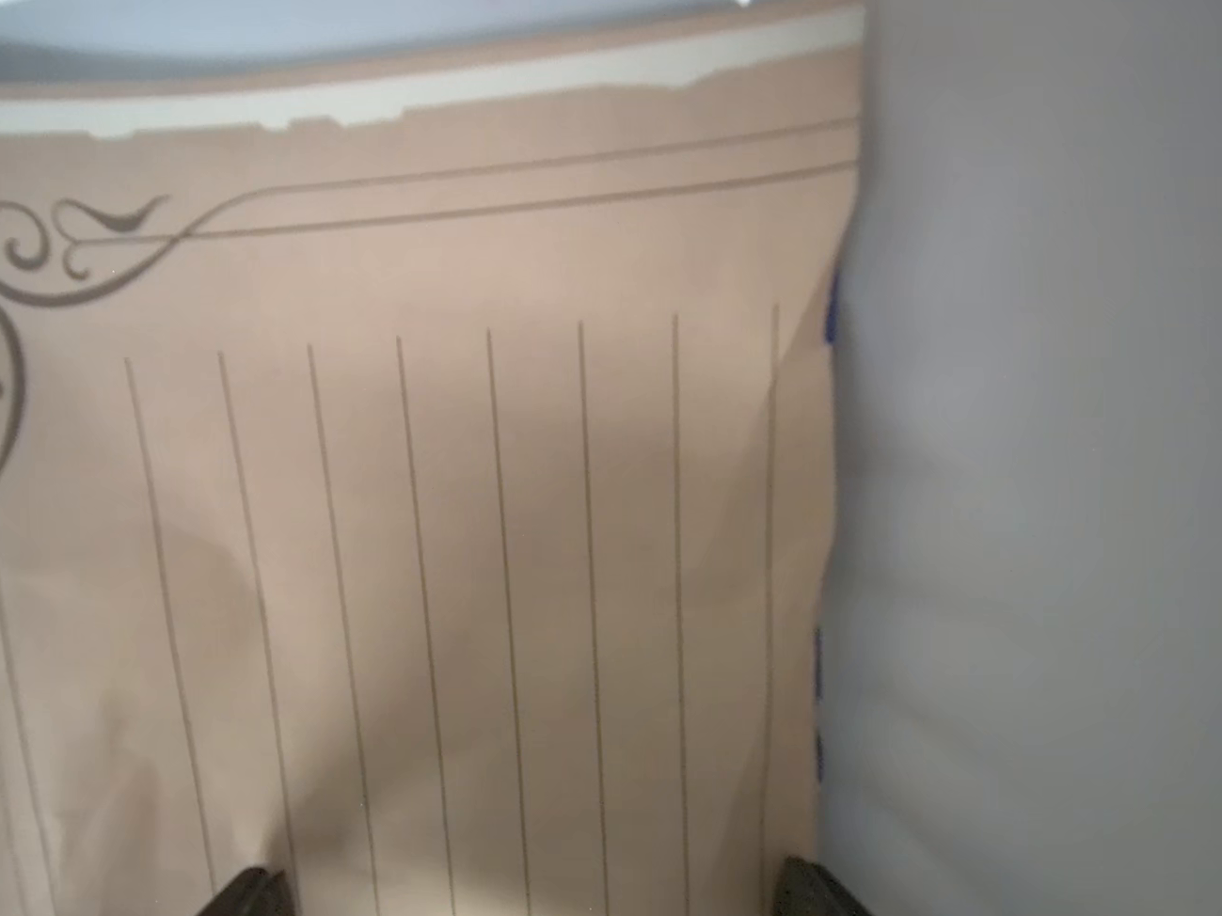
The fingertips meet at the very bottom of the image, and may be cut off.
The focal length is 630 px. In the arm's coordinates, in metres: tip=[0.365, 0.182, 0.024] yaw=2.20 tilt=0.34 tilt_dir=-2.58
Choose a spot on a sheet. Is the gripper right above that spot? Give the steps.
Sheet: at (440, 503)
Going straight down, the gripper lands at: (538, 877)
Error right in the image ≈ -0.014 m
Error up in the image ≈ 0.056 m
Image right, in the arm's axes = (cos(yaw), sin(yaw)) = (cos(2.20), sin(2.20)) = (-0.589, 0.808)
Image up, in the arm's axes = (-sin(yaw), cos(yaw)) = (-0.808, -0.589)
Move = error right · image right + error up · image up = -0.014 · (-0.589, 0.808) + 0.056 · (-0.808, -0.589) = (-0.037, -0.044) m
Goal = tip + move = (0.365, 0.182) + (-0.037, -0.044) = (0.328, 0.138) m
Length of the move = √((-0.037)² + (-0.044)²) = 0.057 m
Lined up (within 0.02 m)? 0.057 ≥ 0.02, so no
